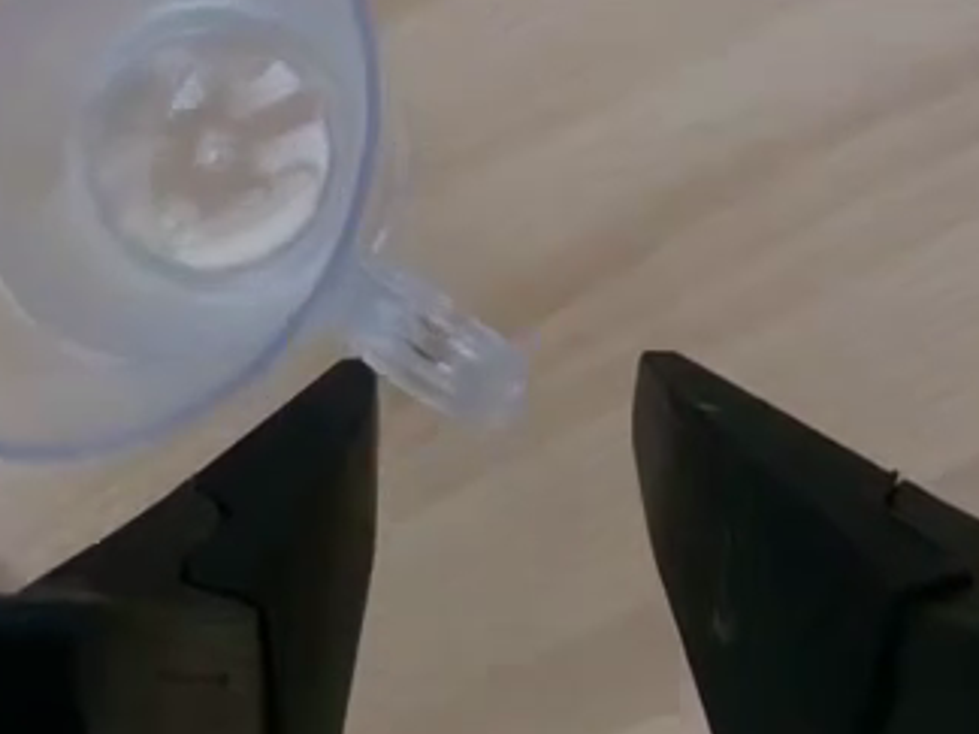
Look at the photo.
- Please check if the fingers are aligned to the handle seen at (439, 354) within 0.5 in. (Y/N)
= N
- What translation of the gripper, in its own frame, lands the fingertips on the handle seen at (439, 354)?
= 0.1 in left / 1.1 in down / 2.6 in forward
